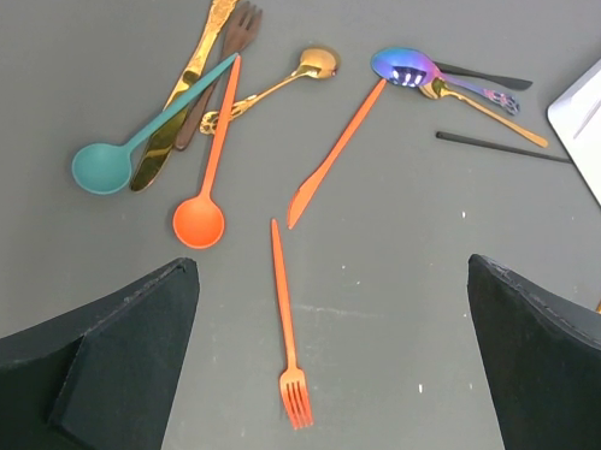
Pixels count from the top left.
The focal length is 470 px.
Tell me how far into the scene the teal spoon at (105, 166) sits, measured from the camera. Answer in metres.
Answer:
0.376 metres
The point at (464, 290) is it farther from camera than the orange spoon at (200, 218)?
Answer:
Yes
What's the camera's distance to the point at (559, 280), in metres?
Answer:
0.539 metres
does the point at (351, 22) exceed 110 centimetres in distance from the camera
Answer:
No
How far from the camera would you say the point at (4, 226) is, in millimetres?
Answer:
356 millimetres
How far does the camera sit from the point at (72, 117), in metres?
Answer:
0.380 metres
